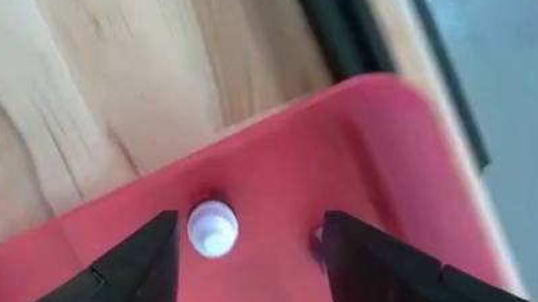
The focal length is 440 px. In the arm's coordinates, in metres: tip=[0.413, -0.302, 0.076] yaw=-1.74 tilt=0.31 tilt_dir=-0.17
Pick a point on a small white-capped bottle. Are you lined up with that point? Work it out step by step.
Small white-capped bottle: at (211, 228)
Where the gripper would land: (244, 193)
Offset right in the image ≈ -0.013 m
Offset up in the image ≈ -0.005 m
Image right, in the arm's axes = (cos(yaw), sin(yaw)) = (cos(-1.74), sin(-1.74)) = (-0.168, -0.986)
Image up, in the arm's axes = (-sin(yaw), cos(yaw)) = (0.986, -0.168)
Move = offset right × image right + offset up × image up = -0.013 × (-0.168, -0.986) + (-0.005) × (0.986, -0.168) = (-0.003, 0.014) m
Goal = tip + move = (0.413, -0.302) + (-0.003, 0.014) = (0.410, -0.288) m
Distance to move = √((-0.003)² + 0.014²) = 0.014 m
Lined up (within 0.02 m)? 0.014 < 0.02, so yes
